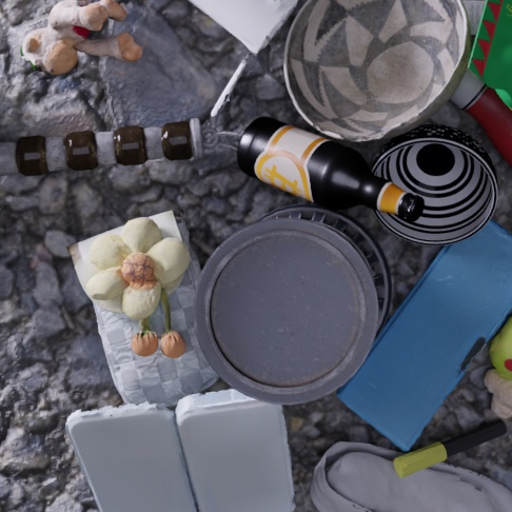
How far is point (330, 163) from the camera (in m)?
0.846
